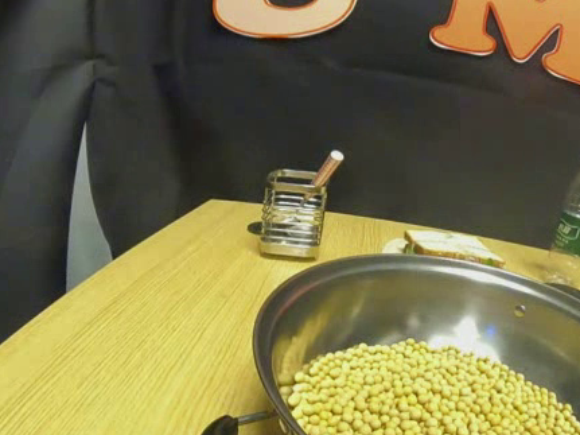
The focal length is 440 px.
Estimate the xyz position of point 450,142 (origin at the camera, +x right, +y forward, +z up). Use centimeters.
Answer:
(28.5, 75.1, 17.2)

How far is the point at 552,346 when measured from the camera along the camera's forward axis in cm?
29.0

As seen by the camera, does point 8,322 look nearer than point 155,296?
No

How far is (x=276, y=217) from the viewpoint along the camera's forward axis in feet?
1.739

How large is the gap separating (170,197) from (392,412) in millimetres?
781

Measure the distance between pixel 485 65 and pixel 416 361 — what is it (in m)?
0.659

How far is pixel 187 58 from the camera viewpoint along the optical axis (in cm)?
82.1

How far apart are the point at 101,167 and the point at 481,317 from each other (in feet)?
2.521

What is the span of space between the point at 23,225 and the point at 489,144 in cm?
87.0

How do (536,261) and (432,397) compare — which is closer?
(432,397)

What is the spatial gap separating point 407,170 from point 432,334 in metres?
0.516

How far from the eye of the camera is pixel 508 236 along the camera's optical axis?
0.763 metres

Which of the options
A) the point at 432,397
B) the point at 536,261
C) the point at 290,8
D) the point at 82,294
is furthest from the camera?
the point at 290,8

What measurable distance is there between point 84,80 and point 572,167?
95.4cm

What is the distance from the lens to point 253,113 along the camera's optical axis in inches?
32.37

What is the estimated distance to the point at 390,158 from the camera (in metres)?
0.785

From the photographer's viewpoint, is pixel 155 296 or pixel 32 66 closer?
pixel 155 296

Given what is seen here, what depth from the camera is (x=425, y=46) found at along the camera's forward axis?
2.338ft

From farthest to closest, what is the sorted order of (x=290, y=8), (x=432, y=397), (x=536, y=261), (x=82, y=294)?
(x=290, y=8) > (x=536, y=261) > (x=82, y=294) > (x=432, y=397)

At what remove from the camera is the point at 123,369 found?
29.1cm

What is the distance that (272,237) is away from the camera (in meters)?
0.531

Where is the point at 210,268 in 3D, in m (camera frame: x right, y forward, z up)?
(-0.092, 0.489, -0.064)

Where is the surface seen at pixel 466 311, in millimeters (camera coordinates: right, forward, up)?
(147, 329, -84)
